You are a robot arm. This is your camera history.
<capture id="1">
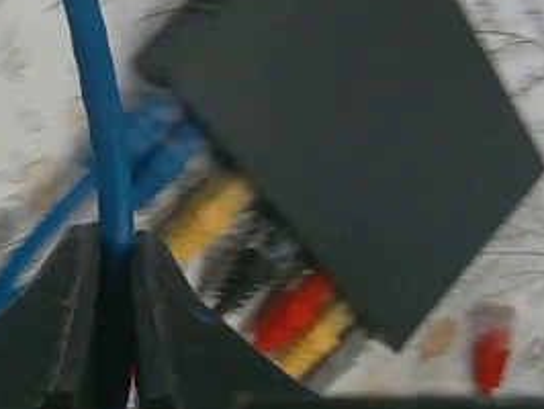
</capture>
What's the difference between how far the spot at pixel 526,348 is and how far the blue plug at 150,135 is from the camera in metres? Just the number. 0.181
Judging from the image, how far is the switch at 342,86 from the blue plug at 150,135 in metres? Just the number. 0.068
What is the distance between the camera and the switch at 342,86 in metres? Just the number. 0.270
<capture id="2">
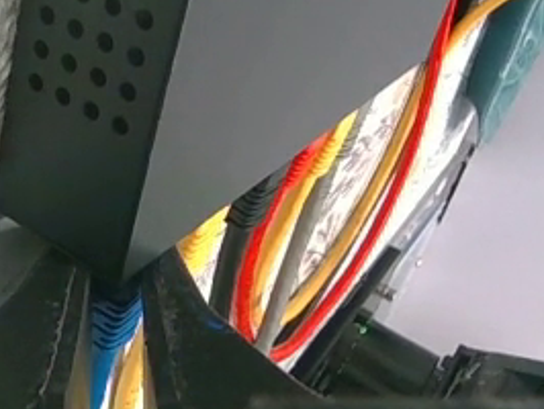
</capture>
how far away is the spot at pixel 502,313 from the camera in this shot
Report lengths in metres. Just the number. 0.828
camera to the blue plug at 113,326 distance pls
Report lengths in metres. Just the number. 0.135
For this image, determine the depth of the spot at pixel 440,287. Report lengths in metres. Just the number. 0.851
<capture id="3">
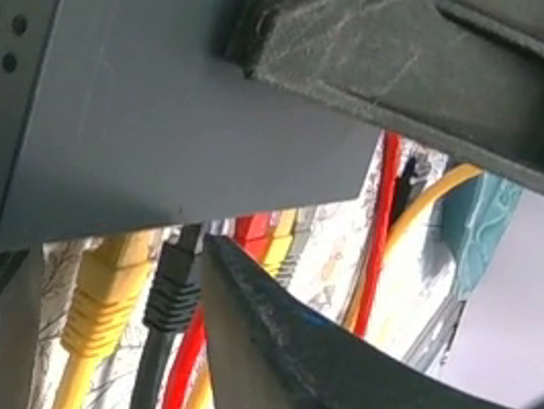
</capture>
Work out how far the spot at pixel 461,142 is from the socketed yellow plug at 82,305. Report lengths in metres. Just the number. 0.080
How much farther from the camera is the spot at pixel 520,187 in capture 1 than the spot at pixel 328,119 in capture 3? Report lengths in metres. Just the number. 0.149
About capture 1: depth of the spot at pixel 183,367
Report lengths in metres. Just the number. 0.085
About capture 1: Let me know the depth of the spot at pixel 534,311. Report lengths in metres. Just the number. 0.419
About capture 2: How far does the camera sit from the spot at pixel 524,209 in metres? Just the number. 0.772
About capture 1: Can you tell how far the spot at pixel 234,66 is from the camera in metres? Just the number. 0.242
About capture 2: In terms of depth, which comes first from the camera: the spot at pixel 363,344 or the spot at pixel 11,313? spot at pixel 11,313
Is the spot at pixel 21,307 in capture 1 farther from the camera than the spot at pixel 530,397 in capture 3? nope
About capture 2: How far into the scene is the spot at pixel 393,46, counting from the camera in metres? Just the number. 0.207
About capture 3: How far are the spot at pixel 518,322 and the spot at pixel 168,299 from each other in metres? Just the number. 0.585
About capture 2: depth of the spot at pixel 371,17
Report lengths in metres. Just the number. 0.176
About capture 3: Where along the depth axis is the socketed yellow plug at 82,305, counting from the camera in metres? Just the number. 0.160
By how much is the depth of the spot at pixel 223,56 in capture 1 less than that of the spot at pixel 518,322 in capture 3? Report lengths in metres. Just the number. 0.480
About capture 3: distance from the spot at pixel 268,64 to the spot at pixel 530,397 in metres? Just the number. 0.664
